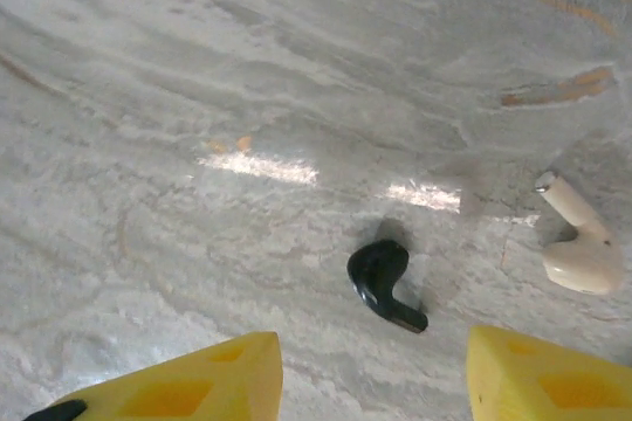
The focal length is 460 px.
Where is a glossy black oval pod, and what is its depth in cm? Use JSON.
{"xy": [376, 266], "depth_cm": 11.9}
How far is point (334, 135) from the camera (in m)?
0.115
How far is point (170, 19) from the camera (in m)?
0.109
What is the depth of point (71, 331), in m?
0.162
